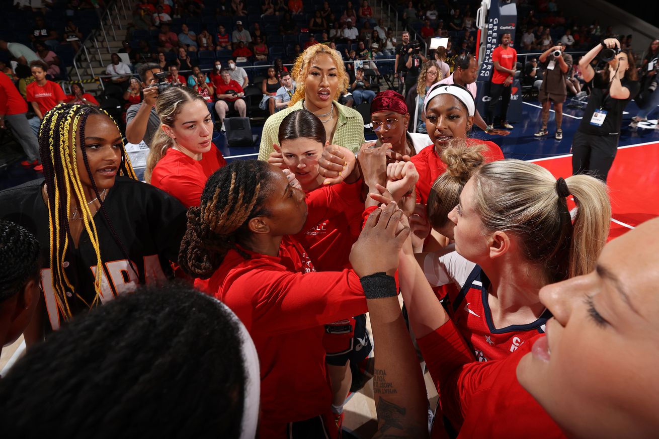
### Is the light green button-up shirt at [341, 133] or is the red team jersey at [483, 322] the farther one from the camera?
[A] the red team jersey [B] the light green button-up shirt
[B] the light green button-up shirt

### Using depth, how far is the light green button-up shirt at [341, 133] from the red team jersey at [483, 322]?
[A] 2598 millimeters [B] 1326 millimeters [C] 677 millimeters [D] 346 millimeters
[B] 1326 millimeters

